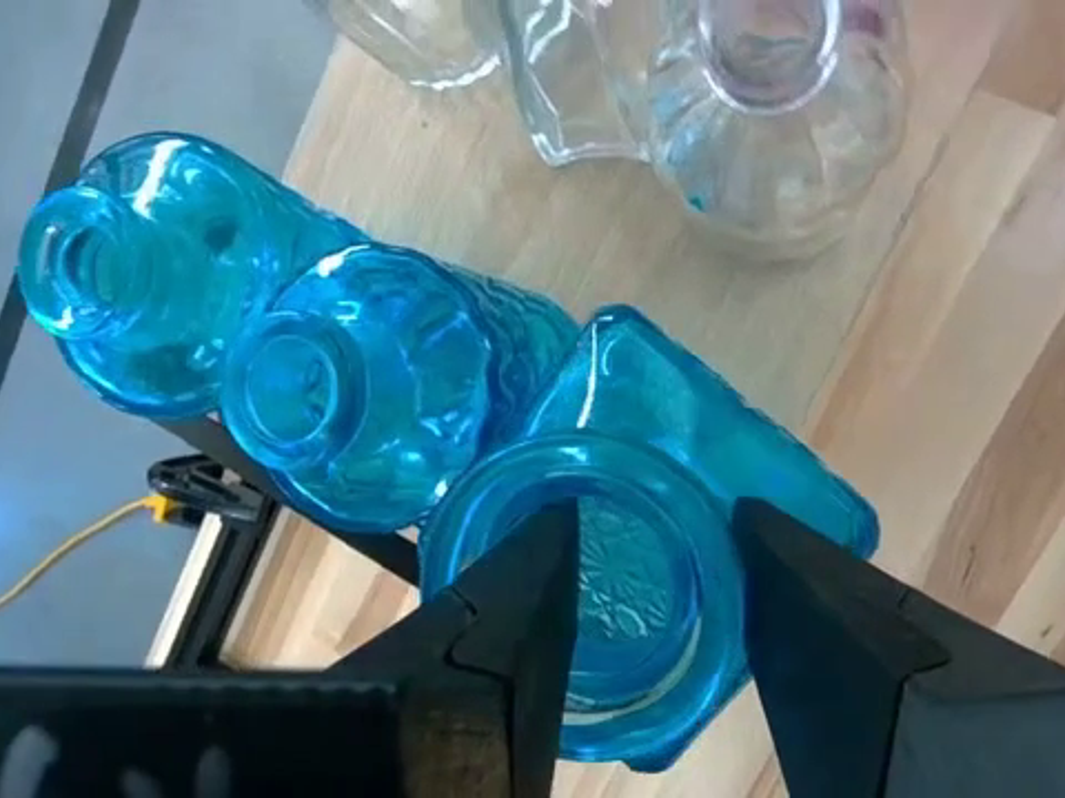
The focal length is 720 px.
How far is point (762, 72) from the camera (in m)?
0.147
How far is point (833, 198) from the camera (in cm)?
17.9
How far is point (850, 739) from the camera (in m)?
0.069
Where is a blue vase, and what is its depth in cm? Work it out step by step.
Location: (163, 247)
Edge pixels: (72, 365), (252, 166)
Apparent span = sqrt((252 - 72)^2 + (365 - 166)^2) = 268 px
Actual span: about 6.1 cm
Distance from the camera = focal length * actual span / apparent span = 720 * 6.1 / 268 = 16.4 cm
